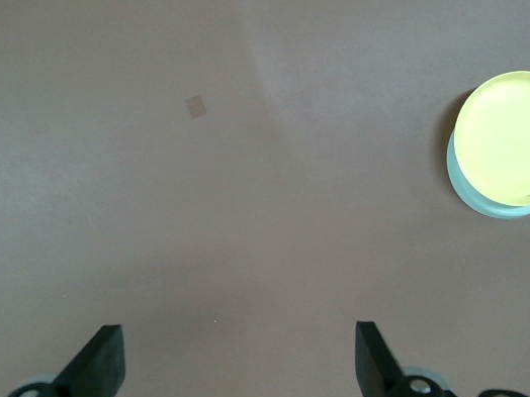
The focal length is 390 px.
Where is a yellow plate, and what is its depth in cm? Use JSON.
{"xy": [520, 132], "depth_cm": 53.9}
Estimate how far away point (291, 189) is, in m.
0.572
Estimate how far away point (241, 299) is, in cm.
58.1
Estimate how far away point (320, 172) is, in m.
0.570
